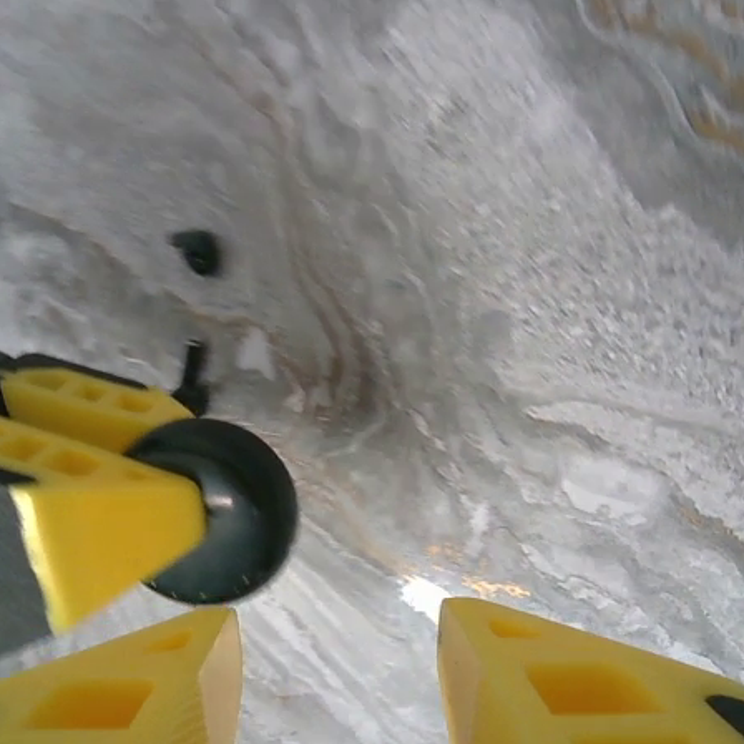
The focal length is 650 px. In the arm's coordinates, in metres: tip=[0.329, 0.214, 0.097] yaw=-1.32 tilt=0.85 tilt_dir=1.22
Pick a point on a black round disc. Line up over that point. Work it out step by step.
Black round disc: pixel (241, 477)
Spot straight below the gripper: (585, 526)
Gap right in the image ≈ -0.055 m
Gap up in the image ≈ 0.015 m
Image right, in the arm's axes = (cos(yaw), sin(yaw)) = (cos(-1.32), sin(-1.32)) = (0.248, -0.969)
Image up, in the arm's axes = (-sin(yaw), cos(yaw)) = (0.969, 0.248)
Move = gap right × image right + gap up × image up = -0.055 × (0.248, -0.969) + 0.015 × (0.969, 0.248) = (0.001, 0.057) m
Target = tip + move = (0.329, 0.214) + (0.001, 0.057) = (0.330, 0.271) m
Length of the move = √(0.001² + 0.057²) = 0.057 m
Lined up to begin with (within 0.02 m)? 0.057 ≥ 0.02, so no
